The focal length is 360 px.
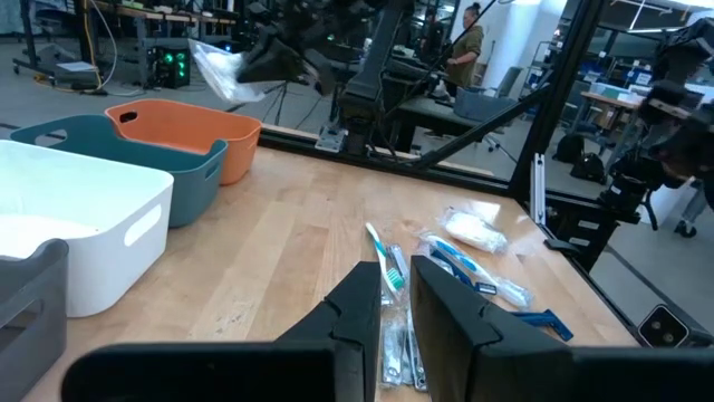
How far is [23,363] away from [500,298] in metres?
0.428

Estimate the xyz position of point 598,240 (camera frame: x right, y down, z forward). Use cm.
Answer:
(53.4, 8.0, 80.2)

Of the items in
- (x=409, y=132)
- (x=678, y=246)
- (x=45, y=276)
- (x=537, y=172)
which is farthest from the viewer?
(x=678, y=246)

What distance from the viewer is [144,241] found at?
1.078ft

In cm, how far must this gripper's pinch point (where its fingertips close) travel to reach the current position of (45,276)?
22.9

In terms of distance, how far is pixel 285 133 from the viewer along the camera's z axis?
0.802 meters

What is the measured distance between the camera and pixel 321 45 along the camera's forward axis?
493 millimetres

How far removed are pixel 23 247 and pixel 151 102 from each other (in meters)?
0.335

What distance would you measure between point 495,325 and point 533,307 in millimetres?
420

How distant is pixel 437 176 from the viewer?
75.6 centimetres

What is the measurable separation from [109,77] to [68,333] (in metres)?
4.427

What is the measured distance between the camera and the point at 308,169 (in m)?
0.686

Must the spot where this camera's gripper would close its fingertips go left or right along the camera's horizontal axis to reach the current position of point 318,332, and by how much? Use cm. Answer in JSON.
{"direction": "left", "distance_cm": 1.7}

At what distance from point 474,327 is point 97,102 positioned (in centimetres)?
413.7

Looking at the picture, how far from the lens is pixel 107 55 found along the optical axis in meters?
3.821

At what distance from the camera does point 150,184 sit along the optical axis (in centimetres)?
37.1

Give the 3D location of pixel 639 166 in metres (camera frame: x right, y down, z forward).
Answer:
(0.584, -0.079, 0.746)

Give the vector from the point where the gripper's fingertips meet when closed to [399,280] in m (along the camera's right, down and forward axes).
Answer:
(0.034, 0.065, 0.291)

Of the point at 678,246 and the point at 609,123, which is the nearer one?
the point at 678,246

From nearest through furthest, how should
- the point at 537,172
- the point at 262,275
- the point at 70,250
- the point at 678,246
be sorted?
the point at 70,250 < the point at 262,275 < the point at 537,172 < the point at 678,246

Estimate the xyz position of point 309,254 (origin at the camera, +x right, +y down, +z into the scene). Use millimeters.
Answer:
(-61, 60, 438)

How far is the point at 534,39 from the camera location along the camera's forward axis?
3.833m

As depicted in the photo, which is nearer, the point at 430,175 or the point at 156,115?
the point at 156,115

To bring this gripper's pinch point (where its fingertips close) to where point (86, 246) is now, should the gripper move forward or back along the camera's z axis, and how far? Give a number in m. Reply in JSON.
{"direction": "forward", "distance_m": 0.147}

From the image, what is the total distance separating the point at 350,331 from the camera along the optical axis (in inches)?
2.44

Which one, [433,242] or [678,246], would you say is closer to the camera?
[433,242]
